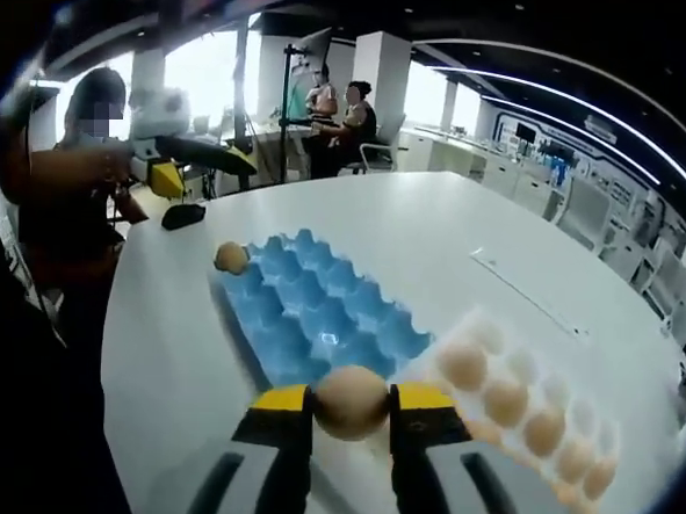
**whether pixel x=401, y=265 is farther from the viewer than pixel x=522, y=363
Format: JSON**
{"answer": true}

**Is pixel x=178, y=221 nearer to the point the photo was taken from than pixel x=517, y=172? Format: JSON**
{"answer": true}

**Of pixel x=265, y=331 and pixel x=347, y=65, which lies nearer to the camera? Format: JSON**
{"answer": "pixel x=265, y=331"}

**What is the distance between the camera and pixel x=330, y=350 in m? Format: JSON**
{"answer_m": 0.184}

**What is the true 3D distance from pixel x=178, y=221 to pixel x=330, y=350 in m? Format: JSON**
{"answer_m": 0.409}

